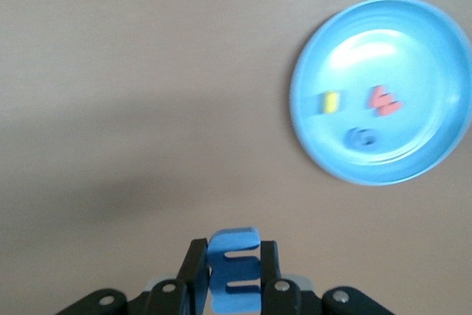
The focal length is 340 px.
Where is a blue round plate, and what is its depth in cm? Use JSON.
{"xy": [385, 81], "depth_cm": 37.5}
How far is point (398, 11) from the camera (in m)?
0.35
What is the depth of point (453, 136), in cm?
37.6
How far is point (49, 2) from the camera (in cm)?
34.7
